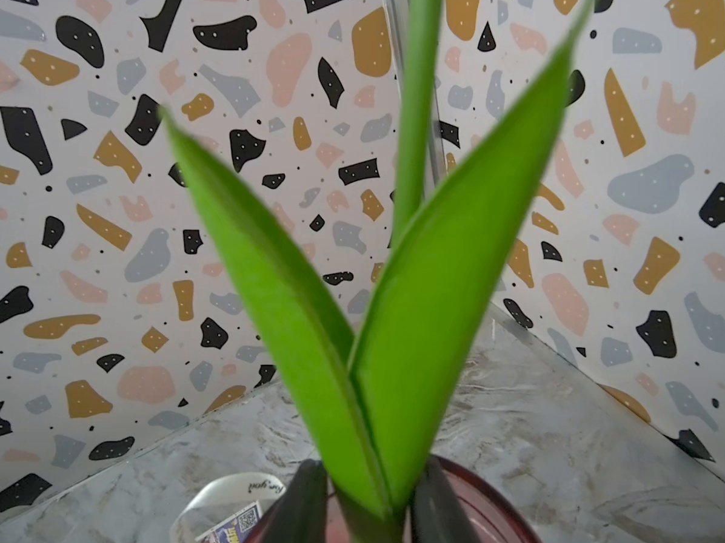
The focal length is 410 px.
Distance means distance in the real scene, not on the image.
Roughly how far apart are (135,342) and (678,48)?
0.56m

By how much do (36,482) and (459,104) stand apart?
637 millimetres

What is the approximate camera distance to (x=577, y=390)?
397mm

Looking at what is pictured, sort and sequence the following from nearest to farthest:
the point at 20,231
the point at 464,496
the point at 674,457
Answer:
the point at 464,496
the point at 674,457
the point at 20,231

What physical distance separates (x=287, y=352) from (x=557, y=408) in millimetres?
381

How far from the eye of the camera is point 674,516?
0.983 feet

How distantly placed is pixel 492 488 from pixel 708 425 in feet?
0.99

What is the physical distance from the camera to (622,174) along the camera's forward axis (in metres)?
0.30

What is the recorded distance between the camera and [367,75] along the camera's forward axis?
0.46m

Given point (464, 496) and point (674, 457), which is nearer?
point (464, 496)

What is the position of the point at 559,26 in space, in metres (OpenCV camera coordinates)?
(0.151, -0.176, 0.299)

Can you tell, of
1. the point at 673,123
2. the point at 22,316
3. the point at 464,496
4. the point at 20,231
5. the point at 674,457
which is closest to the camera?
the point at 464,496

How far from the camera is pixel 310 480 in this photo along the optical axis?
0.284 ft

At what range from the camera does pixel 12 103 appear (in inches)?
14.22

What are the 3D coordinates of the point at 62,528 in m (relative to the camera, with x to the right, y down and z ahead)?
(-0.289, 0.230, 0.413)

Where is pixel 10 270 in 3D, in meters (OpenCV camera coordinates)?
(-0.347, -0.002, 0.409)

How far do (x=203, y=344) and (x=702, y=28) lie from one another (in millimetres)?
533

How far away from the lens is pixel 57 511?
42.9 centimetres

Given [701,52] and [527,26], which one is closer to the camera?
[701,52]

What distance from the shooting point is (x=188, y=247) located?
1.526ft

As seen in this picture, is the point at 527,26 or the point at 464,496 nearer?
the point at 464,496

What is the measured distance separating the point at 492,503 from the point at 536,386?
317mm

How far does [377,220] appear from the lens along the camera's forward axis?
54.0 centimetres
